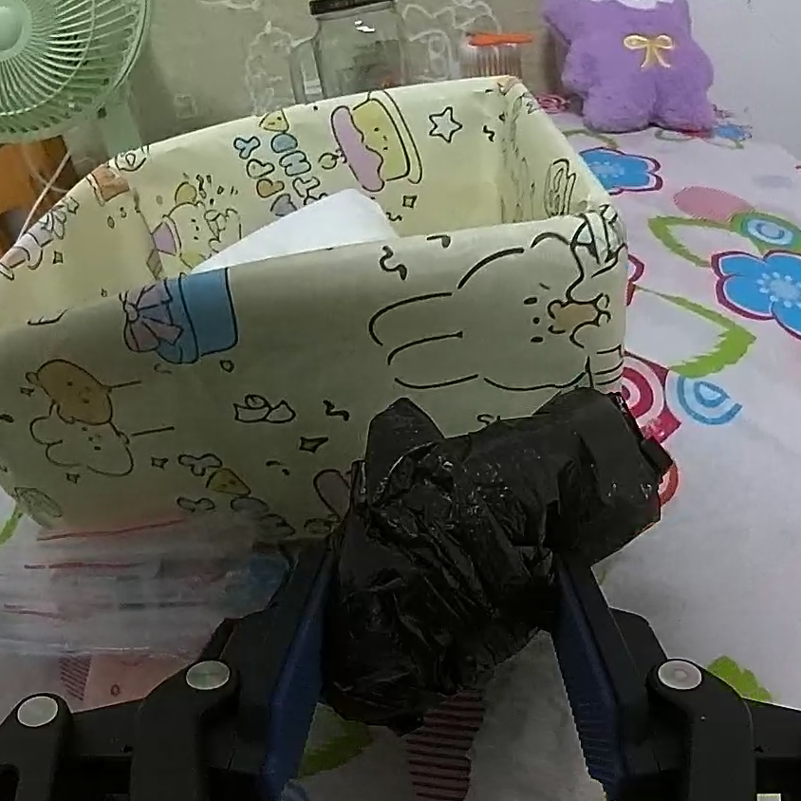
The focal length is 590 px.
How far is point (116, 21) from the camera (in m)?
0.299
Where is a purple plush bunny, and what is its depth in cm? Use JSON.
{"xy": [618, 11], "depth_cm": 38.5}
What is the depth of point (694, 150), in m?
0.390
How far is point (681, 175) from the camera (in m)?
0.354
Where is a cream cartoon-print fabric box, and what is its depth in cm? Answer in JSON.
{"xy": [117, 384], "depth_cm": 12.5}
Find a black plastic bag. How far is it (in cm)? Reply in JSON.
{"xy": [449, 534], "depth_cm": 10.4}
